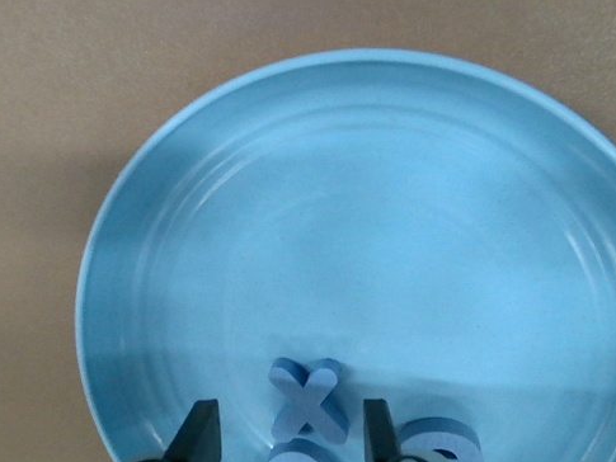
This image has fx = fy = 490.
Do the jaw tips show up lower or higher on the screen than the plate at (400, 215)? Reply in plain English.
In the 2D image, the jaw tips appear lower than the plate at (400, 215).
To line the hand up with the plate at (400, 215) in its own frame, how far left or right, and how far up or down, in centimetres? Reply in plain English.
To center the plate at (400, 215) on the tool axis, the gripper moves 3.8cm right and 6.8cm up.
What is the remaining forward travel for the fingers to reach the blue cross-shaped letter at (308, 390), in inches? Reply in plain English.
The gripper's remaining advance to be level with the blue cross-shaped letter at (308, 390) is 0.8in.
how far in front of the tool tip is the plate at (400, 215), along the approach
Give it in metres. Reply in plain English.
Depth-wise, along the approach, the plate at (400, 215) lies in front of the fingers by 0.014m.
